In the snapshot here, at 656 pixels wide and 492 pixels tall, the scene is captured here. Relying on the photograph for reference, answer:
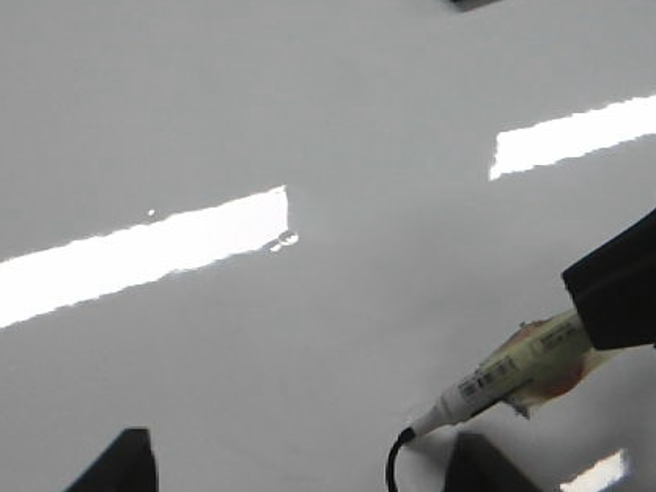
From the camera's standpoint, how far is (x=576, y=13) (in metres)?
0.53

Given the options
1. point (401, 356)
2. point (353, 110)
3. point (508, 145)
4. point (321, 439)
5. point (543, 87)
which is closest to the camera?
point (321, 439)

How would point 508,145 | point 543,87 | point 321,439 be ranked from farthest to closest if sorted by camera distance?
point 543,87 > point 508,145 > point 321,439

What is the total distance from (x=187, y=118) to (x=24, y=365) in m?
0.14

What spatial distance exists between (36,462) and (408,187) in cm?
21.3

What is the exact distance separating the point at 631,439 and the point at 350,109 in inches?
8.03

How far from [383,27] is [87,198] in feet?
0.69

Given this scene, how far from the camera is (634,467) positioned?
13.55 inches

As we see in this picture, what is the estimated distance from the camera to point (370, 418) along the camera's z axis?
306 millimetres

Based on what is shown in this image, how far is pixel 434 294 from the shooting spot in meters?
0.35

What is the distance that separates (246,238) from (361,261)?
5.4 cm

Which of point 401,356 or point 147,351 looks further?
point 401,356

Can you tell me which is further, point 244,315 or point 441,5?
point 441,5

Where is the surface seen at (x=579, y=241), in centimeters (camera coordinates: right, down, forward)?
(13.1, -0.2, 40.9)

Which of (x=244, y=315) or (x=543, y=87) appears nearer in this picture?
(x=244, y=315)

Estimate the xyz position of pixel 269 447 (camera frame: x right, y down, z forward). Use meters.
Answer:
(-0.021, 0.074, 0.284)

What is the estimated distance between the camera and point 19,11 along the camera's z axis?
0.34 m

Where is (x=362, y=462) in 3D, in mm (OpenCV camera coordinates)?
(13, 83, 294)

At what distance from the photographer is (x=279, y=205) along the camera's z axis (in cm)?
34.5

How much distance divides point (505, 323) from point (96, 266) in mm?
185

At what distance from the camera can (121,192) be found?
31.6cm

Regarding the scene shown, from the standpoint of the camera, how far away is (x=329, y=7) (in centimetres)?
43.0

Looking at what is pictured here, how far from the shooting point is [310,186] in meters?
0.36
